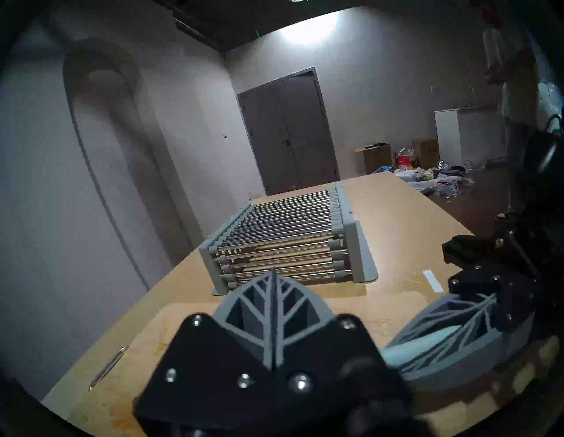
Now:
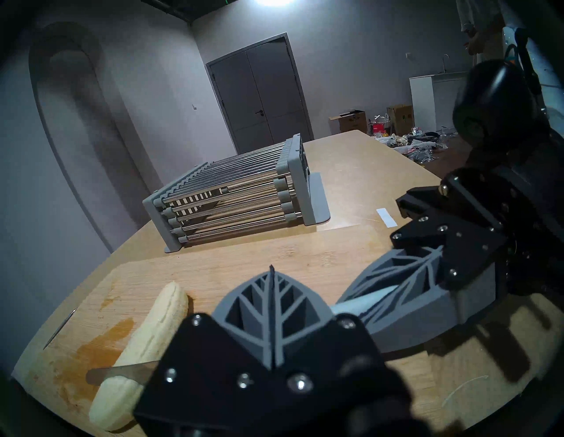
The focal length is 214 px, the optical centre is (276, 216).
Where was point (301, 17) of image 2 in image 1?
[329, 52]
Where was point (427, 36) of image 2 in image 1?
[452, 68]
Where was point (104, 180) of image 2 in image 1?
[136, 201]
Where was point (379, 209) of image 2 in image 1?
[425, 271]
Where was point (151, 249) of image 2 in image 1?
[195, 286]
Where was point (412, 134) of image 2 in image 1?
[438, 168]
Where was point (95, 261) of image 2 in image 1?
[121, 279]
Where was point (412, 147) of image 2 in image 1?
[438, 181]
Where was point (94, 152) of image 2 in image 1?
[129, 173]
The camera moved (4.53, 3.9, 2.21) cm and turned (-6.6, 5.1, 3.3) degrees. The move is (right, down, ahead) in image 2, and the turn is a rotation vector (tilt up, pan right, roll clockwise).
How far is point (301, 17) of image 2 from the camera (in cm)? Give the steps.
Match in image 1: (329, 52)
Lens distortion: too large to triangulate
Estimated depth ~ 311.1 cm
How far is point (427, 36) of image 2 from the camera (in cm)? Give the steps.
Match in image 1: (452, 68)
Lens distortion: too large to triangulate
Estimated depth ~ 284.0 cm
